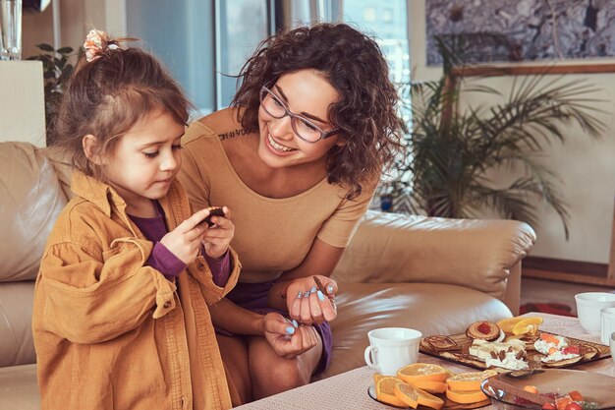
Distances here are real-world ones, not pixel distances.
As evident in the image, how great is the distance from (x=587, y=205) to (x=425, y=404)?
4.09 m

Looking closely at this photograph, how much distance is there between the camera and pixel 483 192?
16.5 ft

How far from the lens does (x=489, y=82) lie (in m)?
5.48

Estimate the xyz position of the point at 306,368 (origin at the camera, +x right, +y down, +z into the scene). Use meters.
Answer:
(0.00, 0.38, 2.03)

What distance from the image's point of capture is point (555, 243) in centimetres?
535

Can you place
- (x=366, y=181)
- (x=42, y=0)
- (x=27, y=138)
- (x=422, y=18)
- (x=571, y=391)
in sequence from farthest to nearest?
(x=422, y=18)
(x=42, y=0)
(x=27, y=138)
(x=366, y=181)
(x=571, y=391)

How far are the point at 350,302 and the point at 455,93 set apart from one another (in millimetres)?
2620

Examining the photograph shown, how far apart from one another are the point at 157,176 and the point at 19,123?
3.69 feet

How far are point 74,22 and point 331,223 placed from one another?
3.22 meters

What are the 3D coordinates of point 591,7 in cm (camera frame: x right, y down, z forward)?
(163, -113, 505)

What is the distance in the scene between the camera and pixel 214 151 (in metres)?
2.11

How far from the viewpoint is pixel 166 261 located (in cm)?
158

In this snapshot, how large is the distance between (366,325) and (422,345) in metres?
0.66

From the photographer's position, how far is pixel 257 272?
2.23 meters

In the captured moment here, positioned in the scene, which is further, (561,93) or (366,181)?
(561,93)

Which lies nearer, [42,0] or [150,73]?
[150,73]

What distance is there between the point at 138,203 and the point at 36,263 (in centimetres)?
57

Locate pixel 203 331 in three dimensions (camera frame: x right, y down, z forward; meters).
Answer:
(-0.21, 0.26, 1.79)

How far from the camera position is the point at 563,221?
199 inches

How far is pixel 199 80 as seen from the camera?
563 centimetres

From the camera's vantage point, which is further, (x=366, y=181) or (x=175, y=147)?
(x=366, y=181)

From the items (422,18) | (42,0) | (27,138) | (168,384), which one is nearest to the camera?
(168,384)

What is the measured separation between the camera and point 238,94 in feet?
7.02
